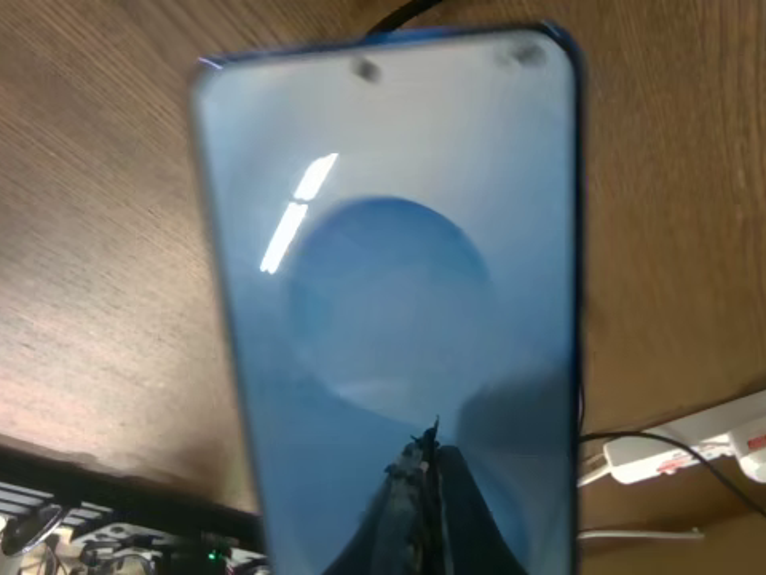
Left or right: which way must the jaws travel to line up with the white adapter located at column 749, row 428? Right.
From the tips of the fingers, how far forward along the approach axis is the white adapter located at column 749, row 428? Use m. 0.255 meters.
